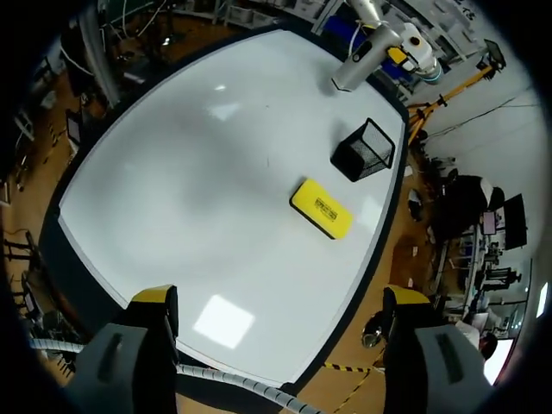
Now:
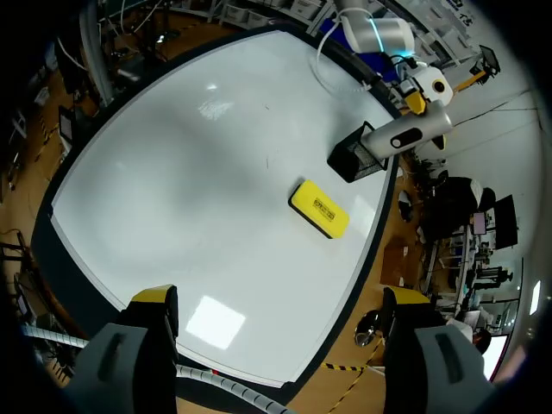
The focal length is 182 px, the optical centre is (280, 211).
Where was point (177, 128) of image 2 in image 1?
[181, 130]
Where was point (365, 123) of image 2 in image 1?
[368, 120]
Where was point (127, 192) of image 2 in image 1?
[133, 193]
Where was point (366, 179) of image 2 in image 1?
[370, 178]
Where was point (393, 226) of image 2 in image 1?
[403, 226]
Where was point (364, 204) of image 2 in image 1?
[369, 204]
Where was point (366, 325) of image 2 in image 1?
[374, 326]
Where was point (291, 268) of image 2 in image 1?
[294, 267]
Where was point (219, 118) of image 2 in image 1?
[222, 119]
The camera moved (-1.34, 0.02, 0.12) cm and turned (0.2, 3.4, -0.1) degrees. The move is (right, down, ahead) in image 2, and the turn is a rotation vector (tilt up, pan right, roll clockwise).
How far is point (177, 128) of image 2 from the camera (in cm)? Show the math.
Match in image 1: (181, 130)
Lens distortion: too large to triangulate
Depth ≈ 25.1 cm
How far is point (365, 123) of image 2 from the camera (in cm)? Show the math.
Match in image 1: (368, 120)
Lens distortion: too large to triangulate
Depth ≈ 28.3 cm
